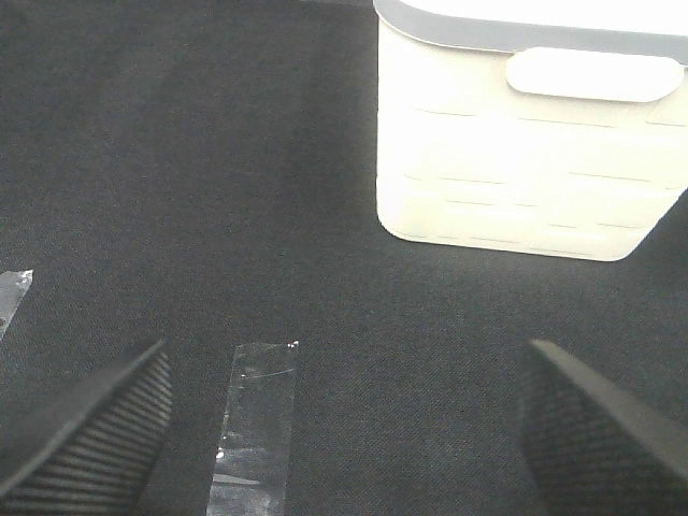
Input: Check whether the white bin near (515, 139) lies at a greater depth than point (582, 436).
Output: yes
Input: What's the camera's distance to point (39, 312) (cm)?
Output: roughly 39.2 centimetres
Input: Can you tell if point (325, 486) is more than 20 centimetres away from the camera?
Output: yes
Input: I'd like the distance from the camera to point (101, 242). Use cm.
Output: roughly 43.4 centimetres
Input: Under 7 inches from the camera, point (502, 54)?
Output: no
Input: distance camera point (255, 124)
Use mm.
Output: roughly 532 millimetres
